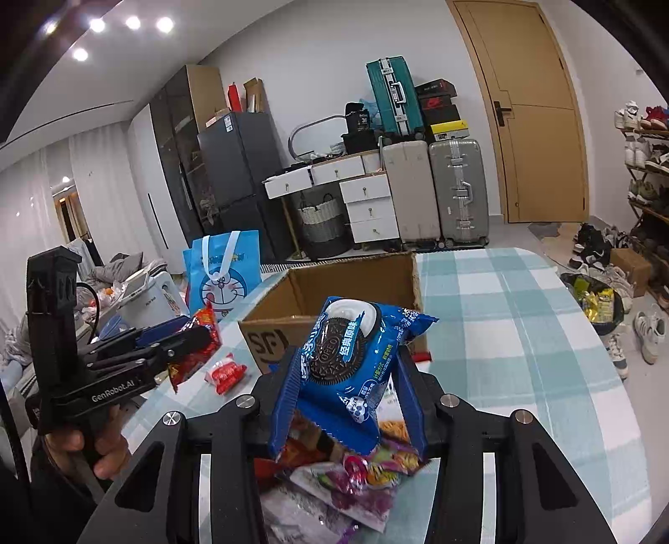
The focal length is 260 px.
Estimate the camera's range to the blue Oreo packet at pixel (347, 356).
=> 113 mm.
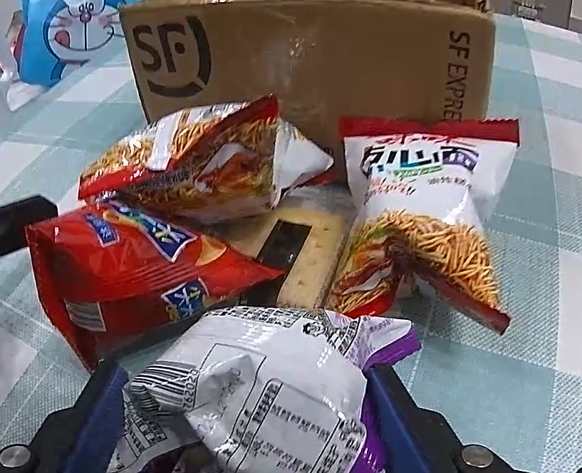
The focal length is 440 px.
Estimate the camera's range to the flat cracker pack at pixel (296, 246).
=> 201 mm.
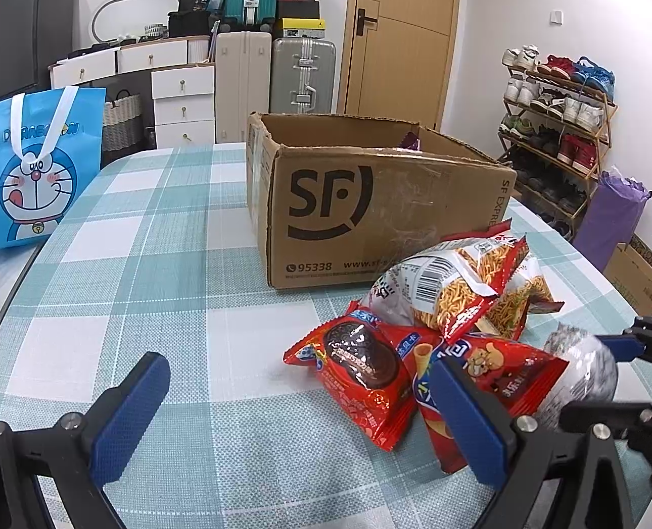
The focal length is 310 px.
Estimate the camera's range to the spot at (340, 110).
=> 2274 mm.
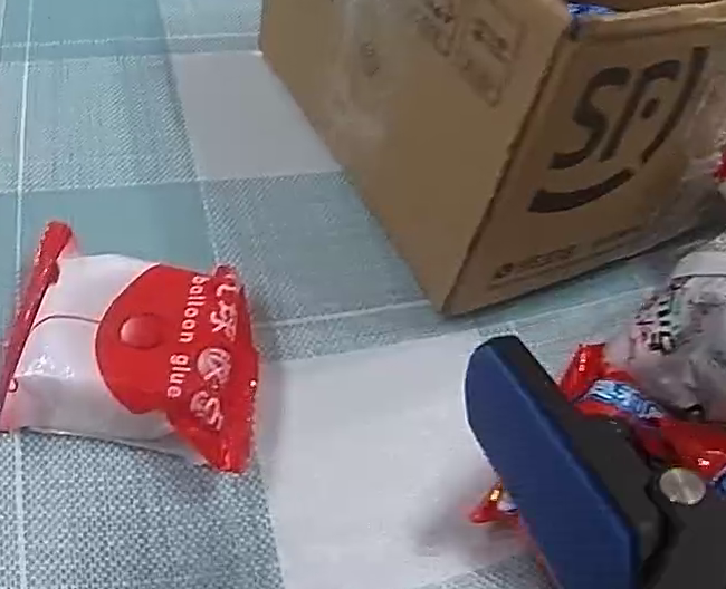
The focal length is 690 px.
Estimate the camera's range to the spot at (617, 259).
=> 269 mm.
